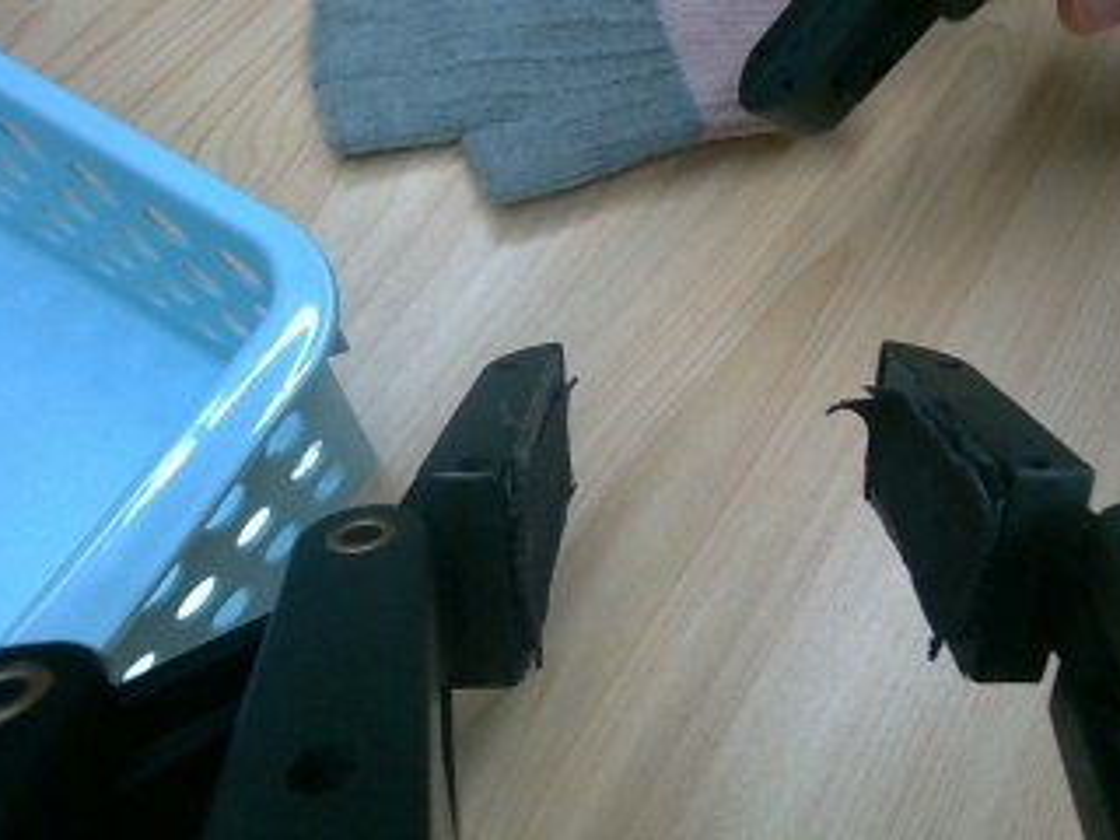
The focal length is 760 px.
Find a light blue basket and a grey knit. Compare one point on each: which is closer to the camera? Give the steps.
Light blue basket: pixel (82, 393), depth ≈ 17.9 cm
Grey knit: pixel (540, 78), depth ≈ 22.5 cm
Depths: 17.9 < 22.5
Closer: light blue basket
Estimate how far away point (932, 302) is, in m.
0.224
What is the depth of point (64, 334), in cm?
18.4
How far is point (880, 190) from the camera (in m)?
0.237
